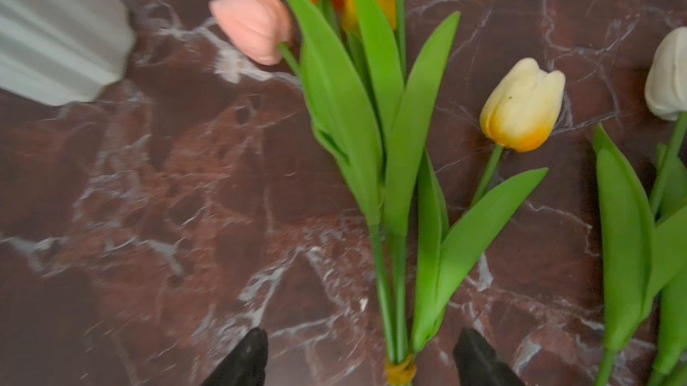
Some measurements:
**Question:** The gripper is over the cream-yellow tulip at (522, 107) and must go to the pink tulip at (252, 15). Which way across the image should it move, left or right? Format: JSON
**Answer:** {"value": "left"}

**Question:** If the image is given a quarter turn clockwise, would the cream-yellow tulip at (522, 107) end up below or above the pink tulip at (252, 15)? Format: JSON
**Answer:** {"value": "below"}

